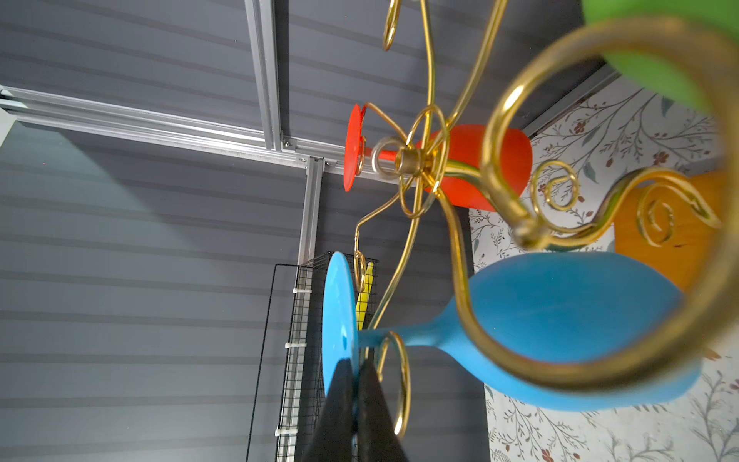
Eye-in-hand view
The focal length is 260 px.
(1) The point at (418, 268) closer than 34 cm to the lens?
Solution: no
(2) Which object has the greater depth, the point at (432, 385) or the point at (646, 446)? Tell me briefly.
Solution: I'd go with the point at (432, 385).
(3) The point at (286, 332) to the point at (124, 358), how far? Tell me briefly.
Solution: approx 26 cm
